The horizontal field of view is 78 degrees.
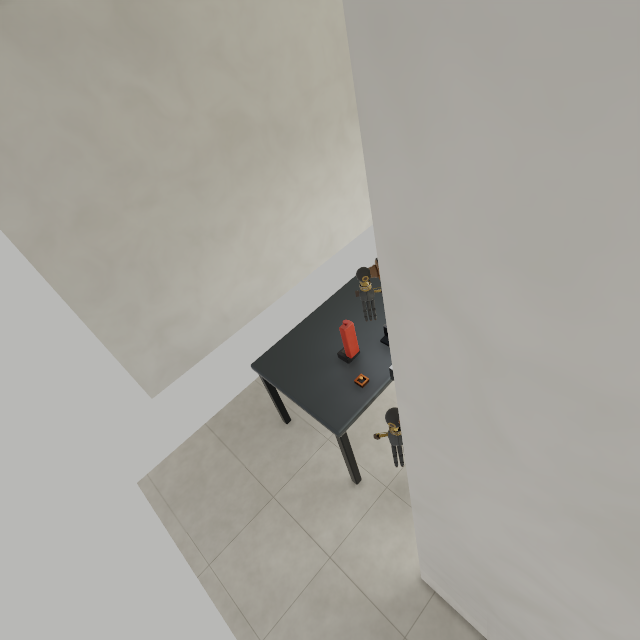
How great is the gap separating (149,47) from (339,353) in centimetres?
249.4

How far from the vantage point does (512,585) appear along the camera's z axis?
134.0 centimetres

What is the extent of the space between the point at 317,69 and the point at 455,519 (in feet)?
12.860

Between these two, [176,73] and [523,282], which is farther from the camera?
[176,73]

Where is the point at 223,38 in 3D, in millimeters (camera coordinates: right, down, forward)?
(-746, -2176, 3061)

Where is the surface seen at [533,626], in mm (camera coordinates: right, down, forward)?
(783, 1124, 1452)

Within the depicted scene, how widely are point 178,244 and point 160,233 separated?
0.190 m

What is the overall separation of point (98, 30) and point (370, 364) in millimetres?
2763

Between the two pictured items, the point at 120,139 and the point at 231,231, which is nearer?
the point at 120,139

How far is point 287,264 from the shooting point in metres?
4.485

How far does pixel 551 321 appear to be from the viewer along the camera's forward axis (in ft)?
1.824

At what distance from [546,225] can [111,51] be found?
316.2 centimetres

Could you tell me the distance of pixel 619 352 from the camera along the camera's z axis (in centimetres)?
51.0

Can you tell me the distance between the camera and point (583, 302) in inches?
19.79

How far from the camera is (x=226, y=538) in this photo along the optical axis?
2.826 meters

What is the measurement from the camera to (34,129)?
8.179ft

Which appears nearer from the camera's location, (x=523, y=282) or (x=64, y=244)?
(x=523, y=282)

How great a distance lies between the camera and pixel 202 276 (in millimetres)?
3769

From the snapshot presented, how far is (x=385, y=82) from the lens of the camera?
509 millimetres

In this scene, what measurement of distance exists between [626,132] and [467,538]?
4.549ft

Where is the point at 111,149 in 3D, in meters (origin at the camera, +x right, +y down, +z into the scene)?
(-1.490, -1.218, 2.830)

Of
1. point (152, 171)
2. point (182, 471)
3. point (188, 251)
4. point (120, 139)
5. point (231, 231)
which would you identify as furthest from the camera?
point (231, 231)

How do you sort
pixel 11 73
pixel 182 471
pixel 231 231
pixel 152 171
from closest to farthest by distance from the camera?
pixel 11 73
pixel 152 171
pixel 182 471
pixel 231 231
